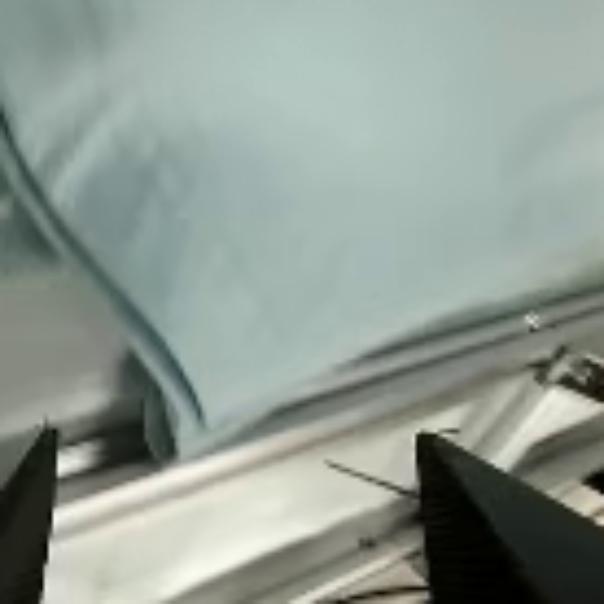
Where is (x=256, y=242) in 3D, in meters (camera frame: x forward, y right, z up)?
(0.239, -0.010, 0.013)

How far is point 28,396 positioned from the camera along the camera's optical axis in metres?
0.239

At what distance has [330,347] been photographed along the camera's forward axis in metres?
0.299

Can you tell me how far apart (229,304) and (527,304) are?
0.508ft

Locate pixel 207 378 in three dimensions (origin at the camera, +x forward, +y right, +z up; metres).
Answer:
(0.267, -0.024, -0.020)

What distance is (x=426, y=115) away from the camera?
0.242 meters

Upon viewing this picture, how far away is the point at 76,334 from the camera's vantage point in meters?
0.233

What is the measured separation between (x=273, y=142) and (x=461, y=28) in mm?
48

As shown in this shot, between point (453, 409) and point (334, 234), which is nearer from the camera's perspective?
point (334, 234)

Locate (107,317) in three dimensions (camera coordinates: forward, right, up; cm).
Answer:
(23.6, -4.4, -0.3)

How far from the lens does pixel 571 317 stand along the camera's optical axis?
397mm

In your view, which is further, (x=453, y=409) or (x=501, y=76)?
(x=453, y=409)

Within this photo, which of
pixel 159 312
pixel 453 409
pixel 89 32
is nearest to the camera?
pixel 89 32

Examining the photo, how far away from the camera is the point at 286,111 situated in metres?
0.211

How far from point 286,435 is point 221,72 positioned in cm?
16.9

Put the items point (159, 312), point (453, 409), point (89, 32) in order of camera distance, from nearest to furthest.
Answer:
point (89, 32)
point (159, 312)
point (453, 409)

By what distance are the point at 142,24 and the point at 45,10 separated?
18 mm

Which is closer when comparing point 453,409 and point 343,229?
point 343,229

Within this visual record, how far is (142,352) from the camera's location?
0.792ft

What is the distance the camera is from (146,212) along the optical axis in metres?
0.208

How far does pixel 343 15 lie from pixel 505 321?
0.192m

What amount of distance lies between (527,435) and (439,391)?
0.403 feet

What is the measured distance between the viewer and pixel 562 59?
259mm
